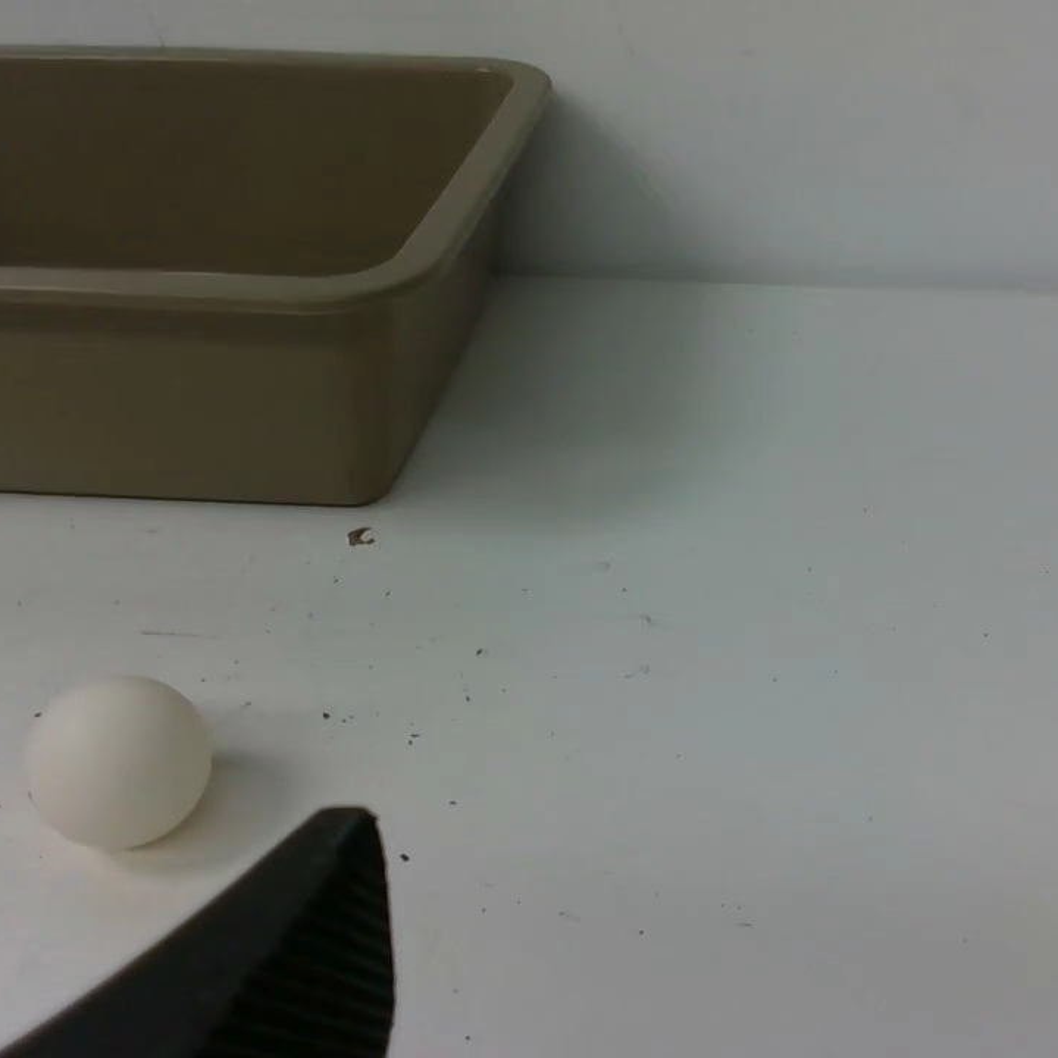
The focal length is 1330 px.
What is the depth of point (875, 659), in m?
0.380
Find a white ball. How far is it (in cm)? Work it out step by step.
Pixel: (122, 739)
Endpoints: (102, 679), (135, 845)
Size in the image = sqrt((135 - 102)^2 + (845 - 679)^2) = 169 px
Real size ≈ 3.9 cm
Distance = focal length * real size / size in the image = 1330 * 3.9 / 169 = 30.7 cm
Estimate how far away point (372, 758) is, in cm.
34.6
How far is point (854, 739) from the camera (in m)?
0.353
